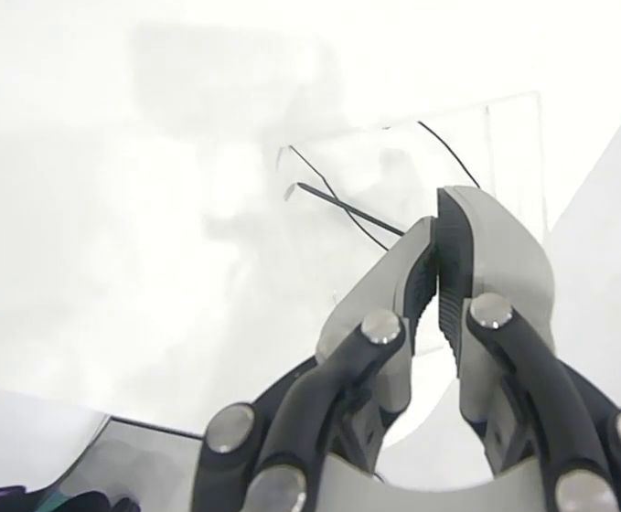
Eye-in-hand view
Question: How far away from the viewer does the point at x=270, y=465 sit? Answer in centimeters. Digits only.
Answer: 7.1

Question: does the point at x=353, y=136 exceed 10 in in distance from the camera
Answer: no

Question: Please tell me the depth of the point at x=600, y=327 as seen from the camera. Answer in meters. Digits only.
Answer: 0.961

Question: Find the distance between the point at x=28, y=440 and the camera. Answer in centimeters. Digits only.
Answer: 63.2

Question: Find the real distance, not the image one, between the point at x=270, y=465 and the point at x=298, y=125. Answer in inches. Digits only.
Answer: 5.1

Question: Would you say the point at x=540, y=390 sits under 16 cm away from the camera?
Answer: yes

